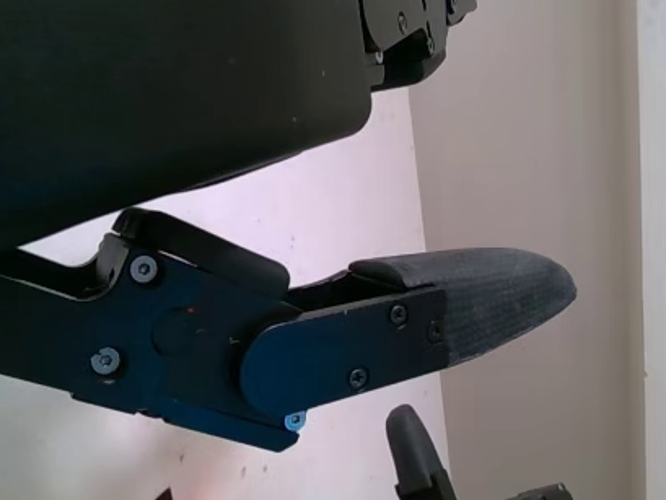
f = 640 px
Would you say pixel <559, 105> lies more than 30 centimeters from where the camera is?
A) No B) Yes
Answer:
B) Yes
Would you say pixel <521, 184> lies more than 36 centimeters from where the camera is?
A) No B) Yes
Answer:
B) Yes
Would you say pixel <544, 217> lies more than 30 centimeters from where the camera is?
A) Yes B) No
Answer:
A) Yes
